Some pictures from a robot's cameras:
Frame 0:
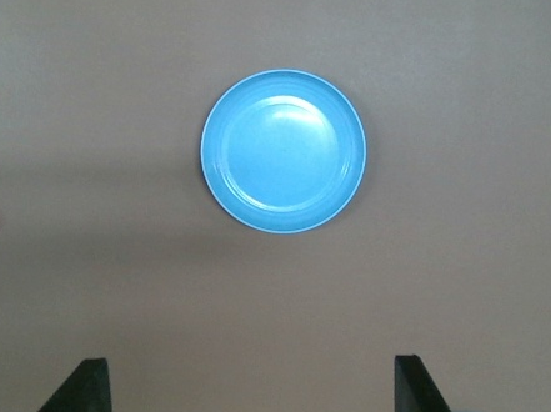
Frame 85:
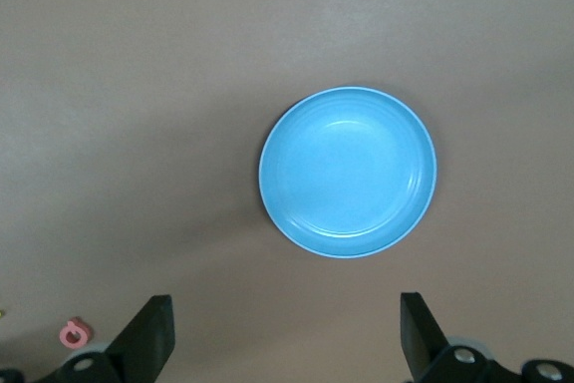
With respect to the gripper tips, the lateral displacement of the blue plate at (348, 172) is 54 mm right.
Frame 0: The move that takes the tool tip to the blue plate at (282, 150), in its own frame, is 13 mm right, 54 mm up and 443 mm forward.
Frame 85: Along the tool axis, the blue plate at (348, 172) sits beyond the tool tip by 285 mm.
